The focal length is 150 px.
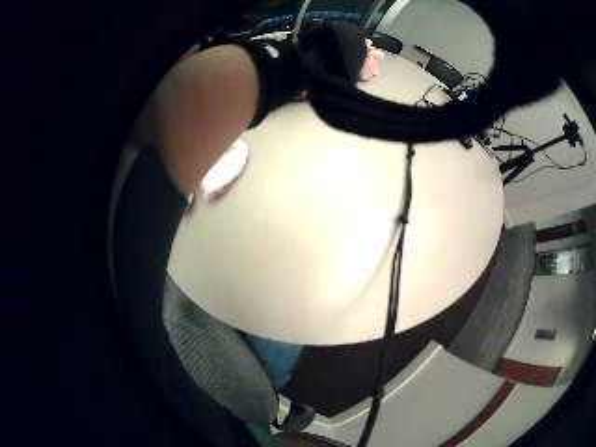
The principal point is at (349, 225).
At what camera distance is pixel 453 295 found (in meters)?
0.186

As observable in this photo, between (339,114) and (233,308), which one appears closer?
(233,308)

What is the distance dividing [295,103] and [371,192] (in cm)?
22.2

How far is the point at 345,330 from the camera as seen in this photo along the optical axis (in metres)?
0.150

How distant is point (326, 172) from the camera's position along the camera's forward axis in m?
0.190

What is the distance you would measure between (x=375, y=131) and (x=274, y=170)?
17.2 centimetres

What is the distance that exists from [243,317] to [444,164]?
403mm

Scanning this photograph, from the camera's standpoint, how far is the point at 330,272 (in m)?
0.164

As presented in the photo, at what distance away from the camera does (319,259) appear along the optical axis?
0.541 feet

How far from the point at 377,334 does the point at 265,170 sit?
0.835ft

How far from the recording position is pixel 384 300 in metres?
0.167

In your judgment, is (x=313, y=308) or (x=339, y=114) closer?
(x=313, y=308)

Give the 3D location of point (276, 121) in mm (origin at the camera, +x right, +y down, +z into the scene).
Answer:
(-120, -170, 194)

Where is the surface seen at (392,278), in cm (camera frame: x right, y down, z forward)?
(5.1, 6.4, 17.3)

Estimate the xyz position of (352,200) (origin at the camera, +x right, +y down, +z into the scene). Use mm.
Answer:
(4, -31, 188)

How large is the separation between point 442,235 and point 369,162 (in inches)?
6.10

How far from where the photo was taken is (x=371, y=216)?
18.8 cm

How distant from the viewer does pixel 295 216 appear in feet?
0.559

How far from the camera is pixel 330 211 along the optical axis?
7.05 inches

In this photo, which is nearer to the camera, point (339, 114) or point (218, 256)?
point (218, 256)
